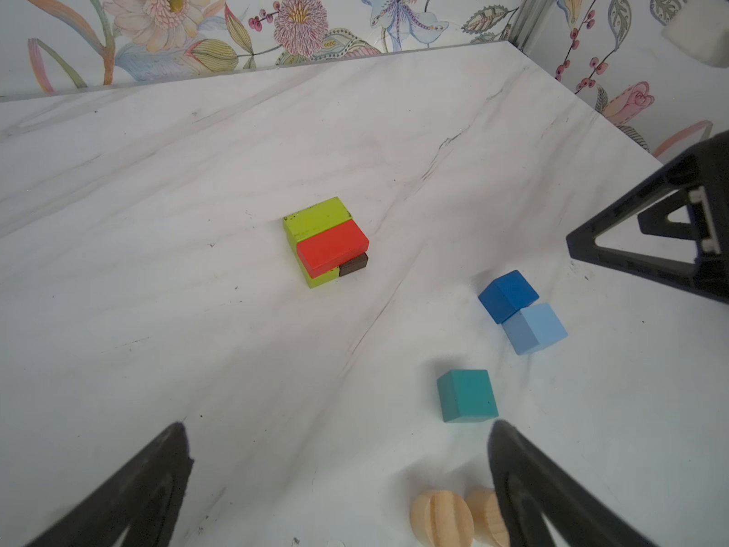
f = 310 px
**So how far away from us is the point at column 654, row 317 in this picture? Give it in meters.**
The depth is 0.330 m.

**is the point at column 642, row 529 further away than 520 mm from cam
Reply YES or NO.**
NO

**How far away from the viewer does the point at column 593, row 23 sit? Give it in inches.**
Roughly 22.0 in from the viewpoint.

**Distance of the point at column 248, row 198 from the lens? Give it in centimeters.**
The point at column 248, row 198 sits about 32.2 cm away.

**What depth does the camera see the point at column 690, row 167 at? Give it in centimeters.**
Close to 14.6 cm.

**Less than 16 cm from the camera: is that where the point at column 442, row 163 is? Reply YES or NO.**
NO

